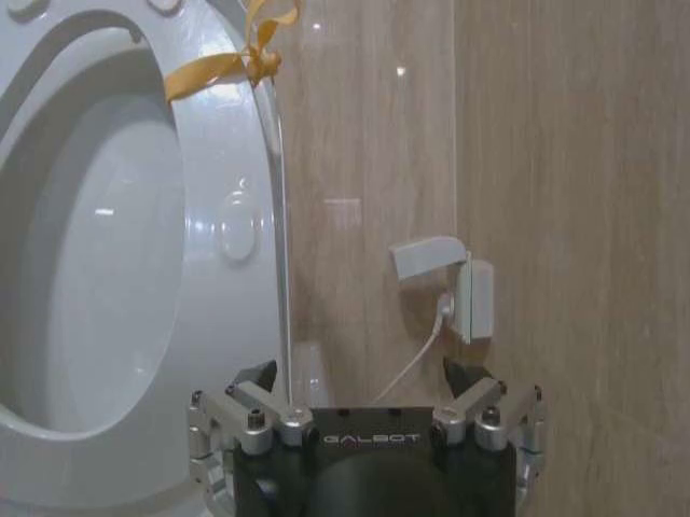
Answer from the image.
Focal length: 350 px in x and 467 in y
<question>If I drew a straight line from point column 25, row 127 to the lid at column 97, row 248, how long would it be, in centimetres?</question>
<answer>10.4 centimetres</answer>
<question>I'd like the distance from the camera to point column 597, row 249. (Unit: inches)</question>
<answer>13.4 inches</answer>
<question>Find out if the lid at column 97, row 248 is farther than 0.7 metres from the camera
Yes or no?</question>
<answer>no</answer>
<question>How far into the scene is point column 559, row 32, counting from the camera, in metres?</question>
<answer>0.402 metres</answer>
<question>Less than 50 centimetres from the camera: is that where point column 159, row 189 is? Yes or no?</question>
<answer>yes</answer>
